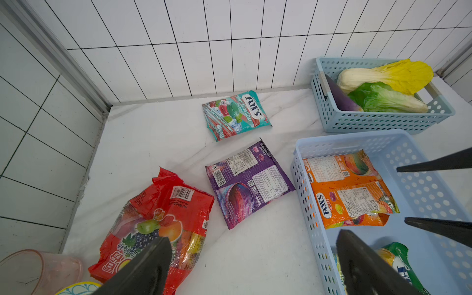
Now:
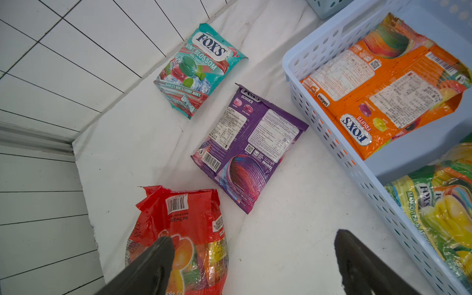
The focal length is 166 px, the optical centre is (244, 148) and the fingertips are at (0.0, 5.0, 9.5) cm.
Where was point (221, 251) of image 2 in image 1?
[199, 246]
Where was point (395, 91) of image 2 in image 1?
[353, 193]
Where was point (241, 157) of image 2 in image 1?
[243, 186]
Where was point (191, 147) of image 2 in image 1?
[207, 161]
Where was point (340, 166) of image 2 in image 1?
[306, 227]
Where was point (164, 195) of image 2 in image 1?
[174, 183]
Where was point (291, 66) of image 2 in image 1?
[300, 147]
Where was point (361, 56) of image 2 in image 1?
[339, 164]
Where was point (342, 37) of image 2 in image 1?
[333, 148]
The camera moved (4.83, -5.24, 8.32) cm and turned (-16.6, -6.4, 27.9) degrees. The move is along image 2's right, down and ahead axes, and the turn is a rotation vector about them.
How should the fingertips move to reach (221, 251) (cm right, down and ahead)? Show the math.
Match in image 1: (199, 246)
Lens distortion: small
With the camera's turn undone = (199, 246) rotated by (16.6, 6.4, -27.9) degrees = (256, 194)
Parallax in y = 194 - 251 = -57 px
Pixels from centre = 194 - 148 = 46 px
Depth = (focal length * move down - pixels from centre * move ahead) / parallax = (166 * (-5.24) - 46 * 8.32) / (-57) = (-869.84 - 382.72) / (-57) = -1252.56 / (-57) = 22.0 cm
Right of the camera ≈ -3.0 cm
Down from the camera ≈ 12.9 cm
From the fingertips = (right, down, depth) - fingertips = (-3.0, 12.9, 22.0) - (0.0, 5.0, 9.5) = (-3.0, 7.9, 12.5) cm
Between the fingers? no
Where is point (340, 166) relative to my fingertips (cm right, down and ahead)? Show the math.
Match in image 1: (306, 227)
Lens distortion: small, but non-square pixels can throw off triangulation
Depth by eye ≈ 24.1 cm
Right of the camera ≈ 13.9 cm
Down from the camera ≈ 2.4 cm
From the fingertips = (right, down, depth) - fingertips = (13.9, 2.4, 24.1) - (0.0, 5.0, 9.5) = (13.9, -2.6, 14.6) cm
Between the fingers? no
